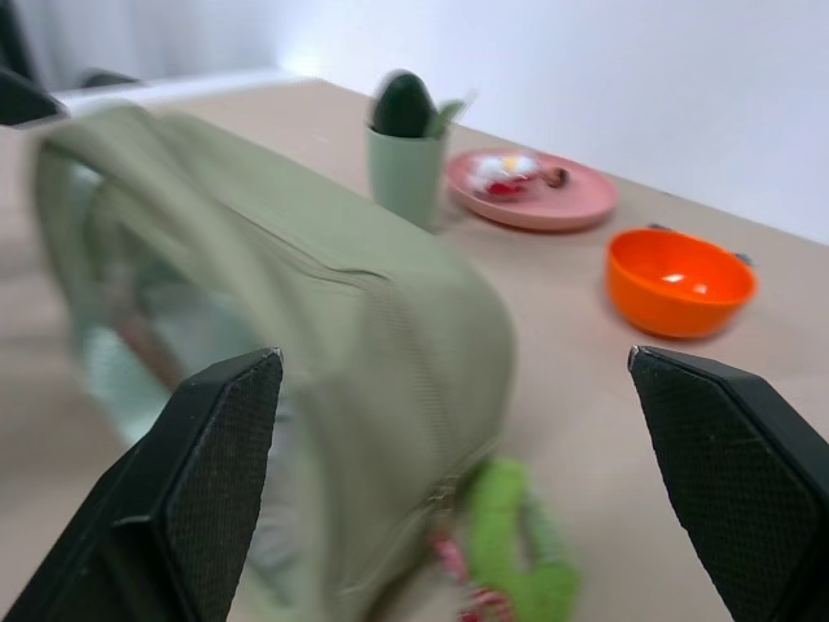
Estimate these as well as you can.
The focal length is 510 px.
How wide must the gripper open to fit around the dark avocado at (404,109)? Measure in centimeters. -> roughly 4.7 centimeters
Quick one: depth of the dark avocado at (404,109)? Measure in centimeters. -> roughly 43.0 centimeters
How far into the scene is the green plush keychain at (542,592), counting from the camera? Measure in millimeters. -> roughly 223 millimeters
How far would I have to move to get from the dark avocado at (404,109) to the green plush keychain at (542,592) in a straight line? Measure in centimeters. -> roughly 36.3 centimeters
